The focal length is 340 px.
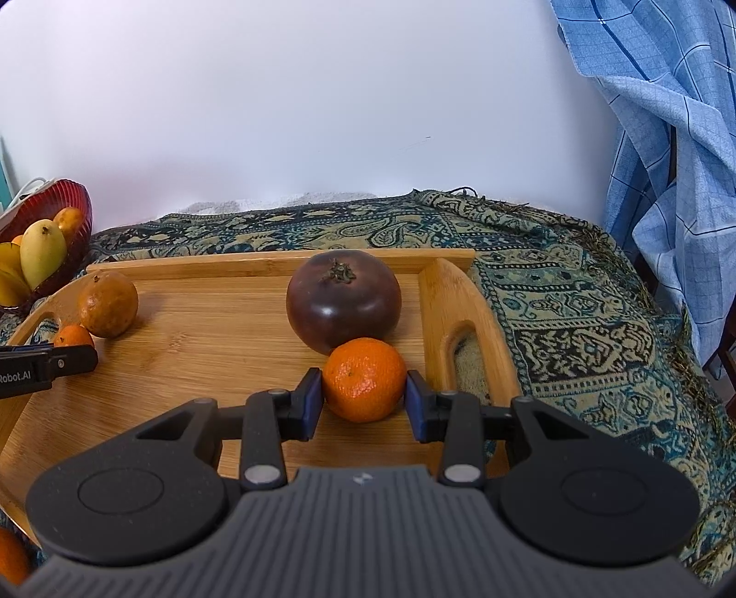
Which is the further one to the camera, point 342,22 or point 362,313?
point 342,22

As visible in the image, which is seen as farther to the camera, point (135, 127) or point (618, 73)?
point (135, 127)

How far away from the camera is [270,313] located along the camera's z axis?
0.228 metres

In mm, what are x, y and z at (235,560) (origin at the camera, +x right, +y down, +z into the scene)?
(-18, 38, 35)

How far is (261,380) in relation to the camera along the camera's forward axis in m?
0.183

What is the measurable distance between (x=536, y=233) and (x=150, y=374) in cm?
35.1

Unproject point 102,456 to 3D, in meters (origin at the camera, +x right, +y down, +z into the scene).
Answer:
(-0.055, 0.034, 0.050)

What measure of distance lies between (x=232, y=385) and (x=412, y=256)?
0.151 metres

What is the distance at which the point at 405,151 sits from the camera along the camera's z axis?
1.463 feet

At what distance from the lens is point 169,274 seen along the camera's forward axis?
0.270 m

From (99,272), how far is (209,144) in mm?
268

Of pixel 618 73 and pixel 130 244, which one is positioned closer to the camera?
pixel 618 73

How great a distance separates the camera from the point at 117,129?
41.4 cm

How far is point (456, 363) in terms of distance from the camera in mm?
191

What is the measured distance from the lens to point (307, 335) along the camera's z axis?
0.182 meters

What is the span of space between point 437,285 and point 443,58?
13.31 inches

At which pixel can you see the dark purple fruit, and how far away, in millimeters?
(342, 301), 173 millimeters

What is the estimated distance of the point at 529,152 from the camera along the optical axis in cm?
43.0
